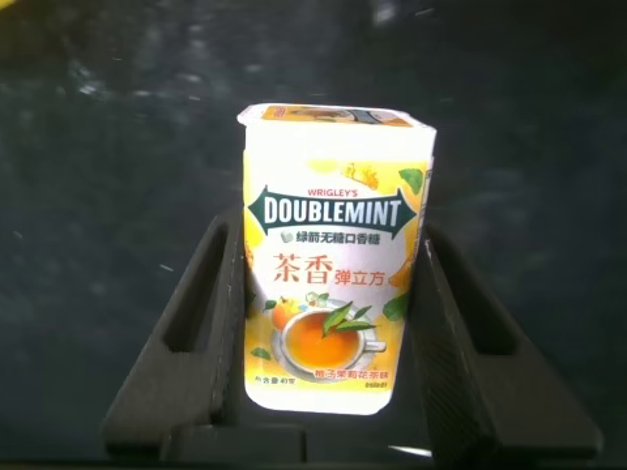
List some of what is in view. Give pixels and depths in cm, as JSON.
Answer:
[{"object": "yellow-and-white Doublemint gum tub", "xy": [332, 261], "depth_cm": 11.3}]

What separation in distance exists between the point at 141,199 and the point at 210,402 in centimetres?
13.0

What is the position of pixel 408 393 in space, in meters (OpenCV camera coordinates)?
(0.047, 0.079, 0.213)

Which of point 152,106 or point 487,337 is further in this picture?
point 152,106

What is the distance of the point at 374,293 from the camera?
11.7 cm

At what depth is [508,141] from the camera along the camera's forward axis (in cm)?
17.4

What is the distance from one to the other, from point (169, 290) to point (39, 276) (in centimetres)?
6.1

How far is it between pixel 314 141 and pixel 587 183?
13.5cm

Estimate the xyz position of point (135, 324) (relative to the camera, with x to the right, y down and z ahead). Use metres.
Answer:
(-0.086, 0.043, 0.199)

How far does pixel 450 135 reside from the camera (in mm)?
173

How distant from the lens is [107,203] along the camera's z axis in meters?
0.18

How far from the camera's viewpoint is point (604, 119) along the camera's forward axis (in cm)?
17.1

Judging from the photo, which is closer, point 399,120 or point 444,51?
point 399,120

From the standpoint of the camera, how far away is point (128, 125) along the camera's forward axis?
17.0cm

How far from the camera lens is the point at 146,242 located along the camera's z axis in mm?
186

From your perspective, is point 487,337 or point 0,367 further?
point 0,367

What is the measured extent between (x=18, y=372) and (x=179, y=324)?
173 millimetres

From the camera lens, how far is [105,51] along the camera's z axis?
0.530 feet
